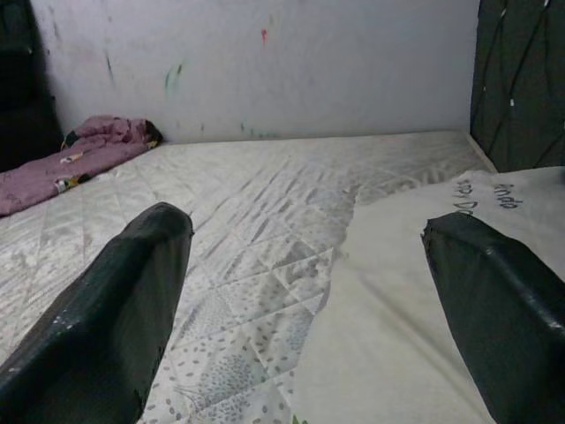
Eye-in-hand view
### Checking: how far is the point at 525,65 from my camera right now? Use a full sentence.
The picture puts the point at 525,65 at a depth of 70 centimetres.

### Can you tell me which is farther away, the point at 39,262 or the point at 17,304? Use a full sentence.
Comparing how far the point at 39,262 and the point at 17,304 are from the camera, the farther is the point at 39,262.

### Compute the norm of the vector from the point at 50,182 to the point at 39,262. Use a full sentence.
The direct distance between the point at 50,182 and the point at 39,262 works out to 55 centimetres.

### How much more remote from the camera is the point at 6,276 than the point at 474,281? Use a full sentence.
Measured from the camera, the point at 6,276 sits behind the point at 474,281 by 62 centimetres.

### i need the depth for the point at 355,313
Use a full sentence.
From where the picture was taken, the point at 355,313 is about 27 centimetres away.

